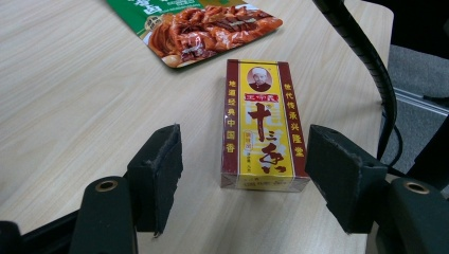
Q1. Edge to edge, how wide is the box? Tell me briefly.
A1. Around 5.7 centimeters across.

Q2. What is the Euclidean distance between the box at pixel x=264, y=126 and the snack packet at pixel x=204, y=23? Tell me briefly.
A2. Approximately 17.4 centimeters.

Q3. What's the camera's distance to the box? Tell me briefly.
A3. Approximately 17.0 centimeters.

